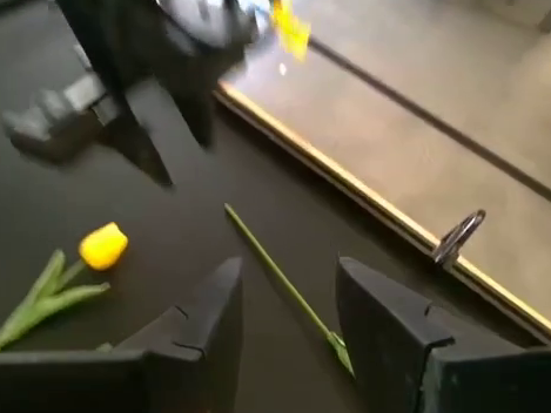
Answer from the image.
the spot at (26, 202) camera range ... 41.4 cm
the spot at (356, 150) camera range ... 166.6 cm
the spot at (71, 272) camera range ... 37.9 cm
